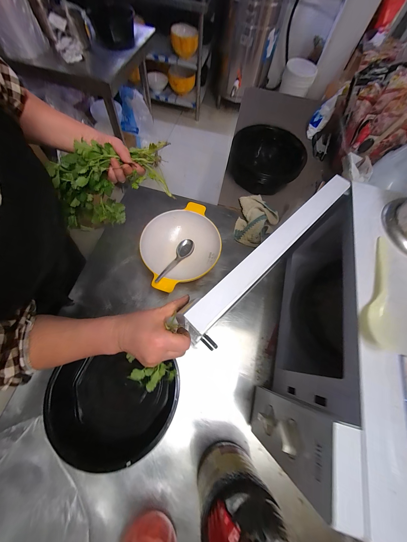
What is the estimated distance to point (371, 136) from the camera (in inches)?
22.50

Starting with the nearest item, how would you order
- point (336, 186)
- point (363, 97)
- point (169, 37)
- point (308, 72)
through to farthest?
point (336, 186)
point (363, 97)
point (169, 37)
point (308, 72)

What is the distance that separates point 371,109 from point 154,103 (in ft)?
7.198

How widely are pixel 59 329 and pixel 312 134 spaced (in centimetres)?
101.3

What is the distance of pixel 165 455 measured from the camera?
0.372 meters

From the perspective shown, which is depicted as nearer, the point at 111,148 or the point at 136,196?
the point at 111,148

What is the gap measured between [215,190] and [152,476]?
5.560 feet

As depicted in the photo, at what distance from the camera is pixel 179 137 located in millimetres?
1726

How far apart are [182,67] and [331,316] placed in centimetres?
230.3

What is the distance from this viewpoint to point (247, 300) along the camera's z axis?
19.74 inches

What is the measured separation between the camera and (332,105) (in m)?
0.702

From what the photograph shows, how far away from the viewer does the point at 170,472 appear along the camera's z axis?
36.2cm

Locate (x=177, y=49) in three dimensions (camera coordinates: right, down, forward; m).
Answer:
(-0.217, -1.830, 1.619)

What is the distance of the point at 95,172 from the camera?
0.377m

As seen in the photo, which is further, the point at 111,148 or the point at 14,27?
the point at 14,27

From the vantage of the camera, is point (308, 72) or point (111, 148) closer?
point (111, 148)

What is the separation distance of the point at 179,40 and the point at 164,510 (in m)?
2.584

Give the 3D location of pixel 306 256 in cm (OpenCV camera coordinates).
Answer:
(25.6, -3.6, 49.1)

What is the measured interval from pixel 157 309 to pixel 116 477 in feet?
1.088

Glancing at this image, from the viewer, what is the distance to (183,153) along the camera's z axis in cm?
166.5

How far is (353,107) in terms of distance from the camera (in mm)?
604

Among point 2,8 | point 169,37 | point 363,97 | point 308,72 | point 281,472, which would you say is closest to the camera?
point 281,472

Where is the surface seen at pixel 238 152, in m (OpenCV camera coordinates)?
(0.112, -0.377, 0.623)
